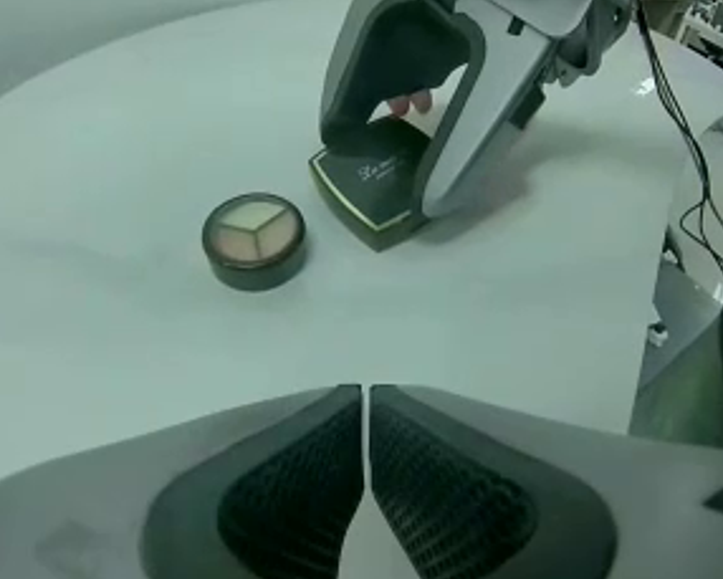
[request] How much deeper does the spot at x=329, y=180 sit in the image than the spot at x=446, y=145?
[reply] About 39 mm.
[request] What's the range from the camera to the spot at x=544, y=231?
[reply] 210 mm, roughly.
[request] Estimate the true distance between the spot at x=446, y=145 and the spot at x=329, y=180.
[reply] Roughly 65 mm in a straight line.
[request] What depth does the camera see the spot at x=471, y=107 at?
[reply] Approximately 137 mm.
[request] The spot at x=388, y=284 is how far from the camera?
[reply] Roughly 184 mm from the viewpoint.
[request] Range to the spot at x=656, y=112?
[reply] Roughly 321 mm.
